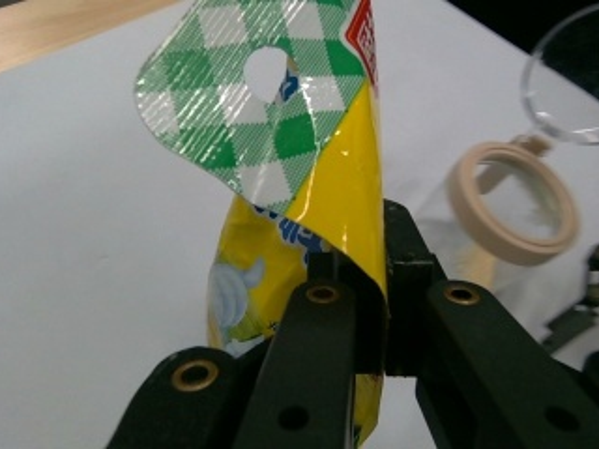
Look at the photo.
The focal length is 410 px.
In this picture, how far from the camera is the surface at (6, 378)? 21cm
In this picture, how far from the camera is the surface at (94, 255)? 25cm
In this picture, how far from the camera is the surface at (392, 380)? 25cm
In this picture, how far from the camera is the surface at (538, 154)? 25cm
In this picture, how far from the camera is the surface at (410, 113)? 38cm
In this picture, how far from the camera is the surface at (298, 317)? 7cm
